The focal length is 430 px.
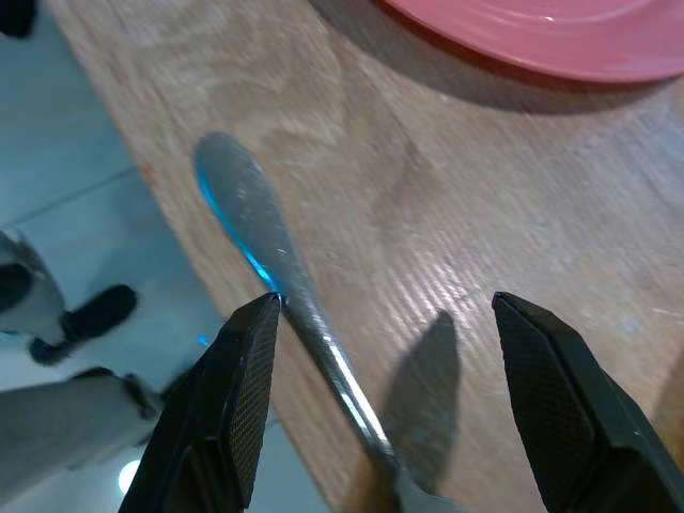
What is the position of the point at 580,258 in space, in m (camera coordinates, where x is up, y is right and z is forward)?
(-0.003, 0.074, 0.133)

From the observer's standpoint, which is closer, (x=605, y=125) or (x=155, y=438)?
(x=155, y=438)

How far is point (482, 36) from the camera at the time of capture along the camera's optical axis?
0.443ft

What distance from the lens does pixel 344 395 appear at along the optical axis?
11.2 centimetres

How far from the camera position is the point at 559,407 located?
0.246 ft

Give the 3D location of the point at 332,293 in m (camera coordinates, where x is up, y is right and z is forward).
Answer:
(-0.012, -0.003, 0.119)

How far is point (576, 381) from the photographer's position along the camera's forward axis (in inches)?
2.81

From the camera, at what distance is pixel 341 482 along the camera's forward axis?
0.106 m

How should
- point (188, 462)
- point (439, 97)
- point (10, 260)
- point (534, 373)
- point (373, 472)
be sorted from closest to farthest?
point (188, 462), point (534, 373), point (373, 472), point (439, 97), point (10, 260)

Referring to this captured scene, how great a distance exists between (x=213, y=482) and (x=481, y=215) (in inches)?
4.02

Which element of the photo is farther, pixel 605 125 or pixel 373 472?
pixel 605 125

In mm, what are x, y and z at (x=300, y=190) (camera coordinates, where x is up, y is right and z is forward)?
(17, -12, 128)

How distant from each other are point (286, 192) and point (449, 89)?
2.58 inches

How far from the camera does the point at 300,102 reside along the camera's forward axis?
0.449 feet

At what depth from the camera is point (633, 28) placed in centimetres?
15.1

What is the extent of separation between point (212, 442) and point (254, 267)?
59mm

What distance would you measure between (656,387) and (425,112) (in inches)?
4.23

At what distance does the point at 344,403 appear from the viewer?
112 millimetres

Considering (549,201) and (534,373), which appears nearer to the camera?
(534,373)

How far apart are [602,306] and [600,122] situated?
0.063 metres

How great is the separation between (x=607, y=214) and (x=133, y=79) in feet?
0.508

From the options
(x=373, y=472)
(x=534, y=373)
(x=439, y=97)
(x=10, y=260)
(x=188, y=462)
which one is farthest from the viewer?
(x=10, y=260)

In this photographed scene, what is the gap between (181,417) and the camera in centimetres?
6.8
